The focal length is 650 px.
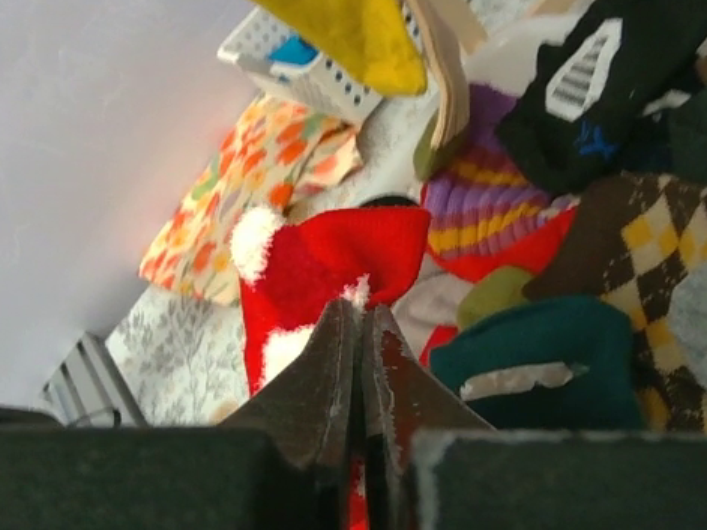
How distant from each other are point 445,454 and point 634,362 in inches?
9.79

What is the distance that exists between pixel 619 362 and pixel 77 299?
66.1cm

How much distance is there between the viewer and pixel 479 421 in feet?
0.258

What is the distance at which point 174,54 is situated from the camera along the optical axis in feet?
2.357

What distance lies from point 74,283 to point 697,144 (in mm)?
673

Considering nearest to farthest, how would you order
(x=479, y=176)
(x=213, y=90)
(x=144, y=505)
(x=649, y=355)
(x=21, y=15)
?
(x=144, y=505), (x=649, y=355), (x=479, y=176), (x=21, y=15), (x=213, y=90)

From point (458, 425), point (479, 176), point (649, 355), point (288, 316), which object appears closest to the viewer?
point (458, 425)

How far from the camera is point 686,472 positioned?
33 mm

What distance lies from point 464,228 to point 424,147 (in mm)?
54

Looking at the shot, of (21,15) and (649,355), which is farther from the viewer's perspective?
(21,15)

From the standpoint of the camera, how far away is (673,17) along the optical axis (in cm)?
29.0

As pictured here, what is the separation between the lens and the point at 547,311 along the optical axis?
0.874 ft

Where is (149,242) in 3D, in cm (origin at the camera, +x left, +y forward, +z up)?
(24.3, 77.7, 2.7)

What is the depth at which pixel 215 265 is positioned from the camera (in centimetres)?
61.5

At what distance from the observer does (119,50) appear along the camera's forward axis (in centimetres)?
68.8

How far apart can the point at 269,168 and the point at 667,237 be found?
43.4 cm

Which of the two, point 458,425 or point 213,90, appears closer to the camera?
point 458,425

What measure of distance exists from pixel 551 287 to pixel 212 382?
356 millimetres

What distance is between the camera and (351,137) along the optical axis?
59.8cm

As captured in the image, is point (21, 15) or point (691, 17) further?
point (21, 15)

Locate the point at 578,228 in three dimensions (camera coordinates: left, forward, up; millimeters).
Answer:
(-102, 291, 16)

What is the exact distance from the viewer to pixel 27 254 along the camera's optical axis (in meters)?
0.712

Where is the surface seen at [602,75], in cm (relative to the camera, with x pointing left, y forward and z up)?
(-12.0, 30.7, 9.1)
